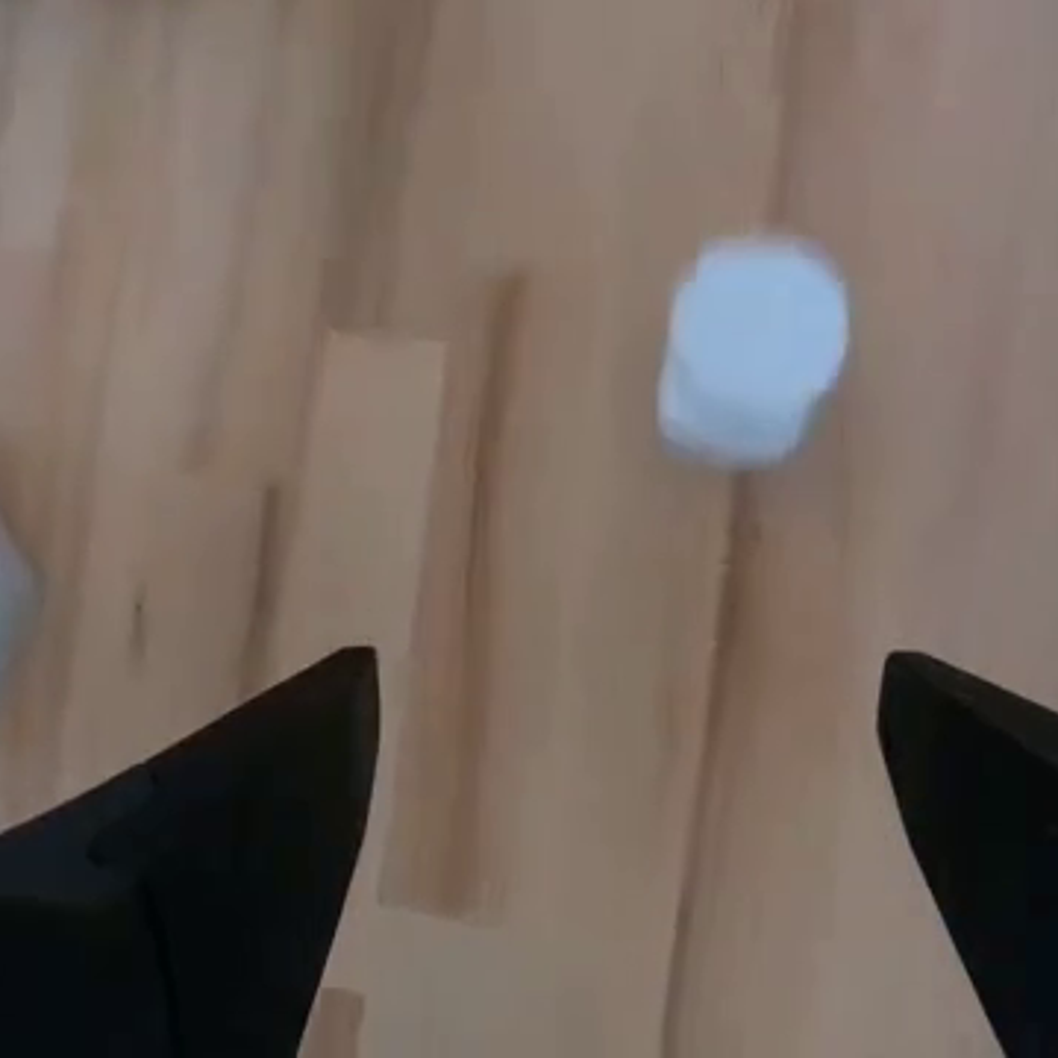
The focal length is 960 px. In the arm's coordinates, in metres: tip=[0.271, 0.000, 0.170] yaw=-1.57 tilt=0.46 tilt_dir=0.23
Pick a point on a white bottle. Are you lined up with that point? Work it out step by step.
White bottle: at (762, 298)
Where the gripper would land: (668, 661)
Error right in the image ≈ 0.023 m
Error up in the image ≈ 0.081 m
Image right, in the arm's axes = (cos(yaw), sin(yaw)) = (cos(-1.57), sin(-1.57)) = (0.001, -1.000)
Image up, in the arm's axes = (-sin(yaw), cos(yaw)) = (1.000, 0.001)
Move = error right × image right + error up × image up = 0.023 × (0.001, -1.000) + 0.081 × (1.000, 0.001) = (0.081, -0.023) m
New position = tip + move = (0.271, 0.000) + (0.081, -0.023) = (0.352, -0.023) m
Length of the move = √(0.081² + (-0.023)²) = 0.084 m
Lined up (within 0.02 m)? 0.084 ≥ 0.02, so no
